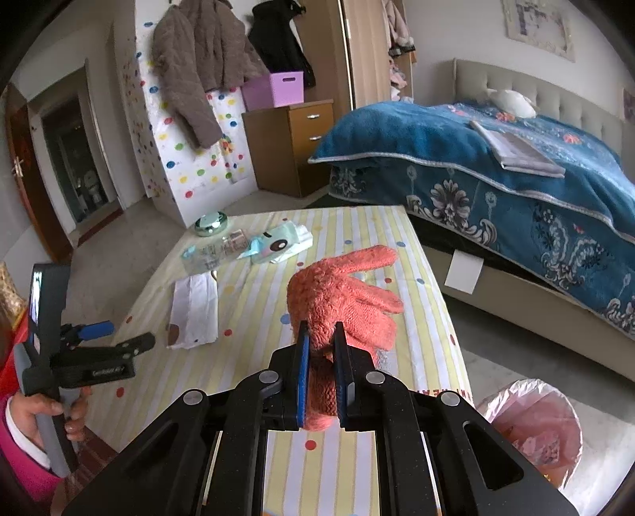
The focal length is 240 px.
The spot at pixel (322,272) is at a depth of 14.9 cm.
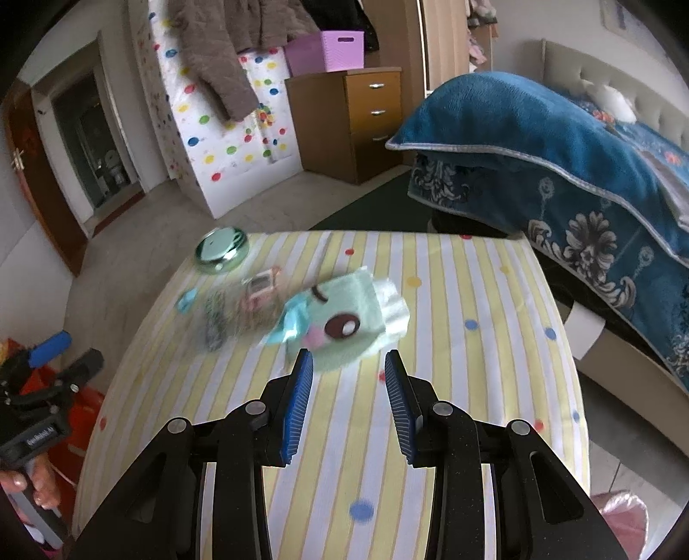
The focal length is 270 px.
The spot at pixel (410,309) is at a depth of 21.8 cm.
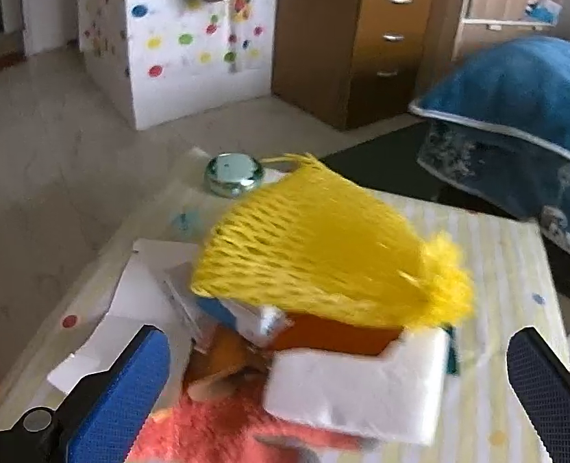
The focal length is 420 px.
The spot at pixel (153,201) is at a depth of 46.0 cm.
